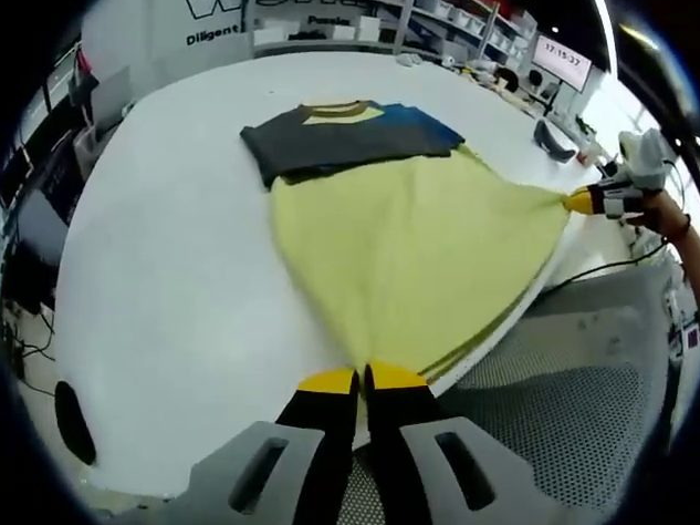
**What's the range from the camera to the spot at pixel (470, 123)?**
around 44.7 cm

**Estimate how far from the lens the spot at pixel (204, 270) is.**
around 18.9 cm

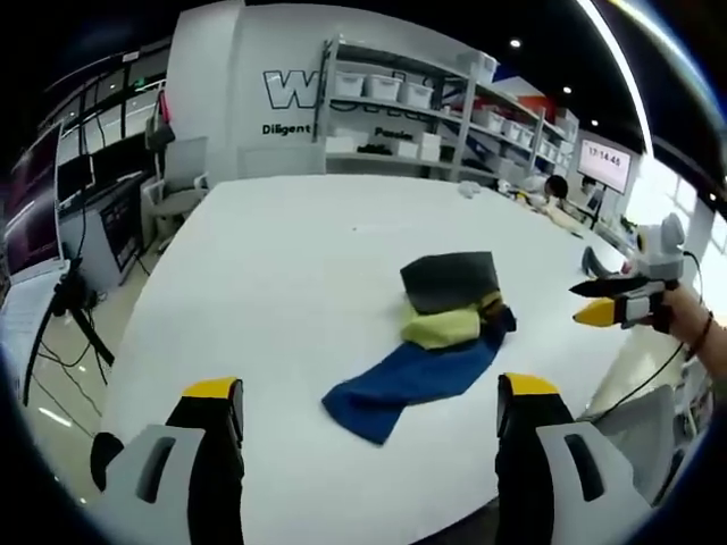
**What's the range from the camera to the spot at pixel (459, 174)?**
around 294.7 cm

**Estimate how far from the lens the spot at pixel (327, 269) is.**
around 43.8 cm

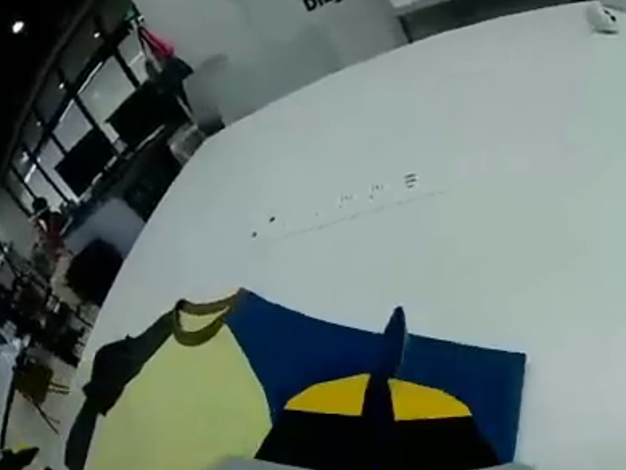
**What's the range from the camera to the spot at pixel (433, 300)?**
around 26.2 cm

**Estimate how far from the lens the spot at pixel (536, 208) is.**
around 25.7 cm

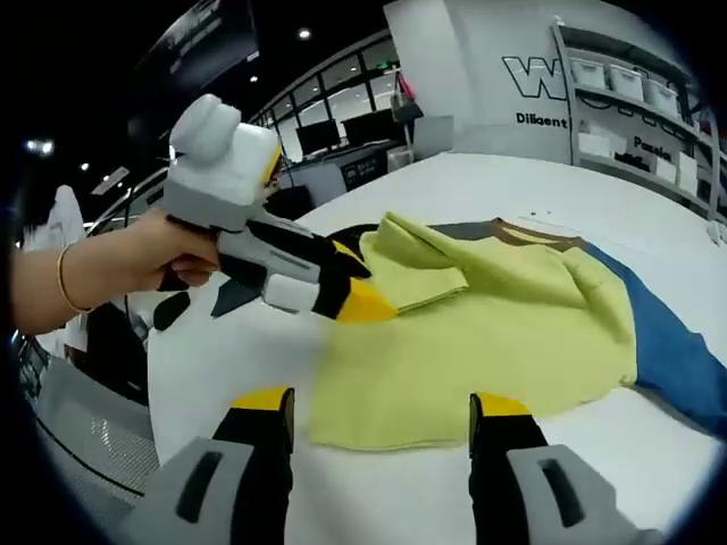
**What's the range from the camera to the spot at pixel (543, 401)?**
around 11.8 cm

**Estimate how far from the lens the spot at pixel (403, 119) is.**
around 200.4 cm

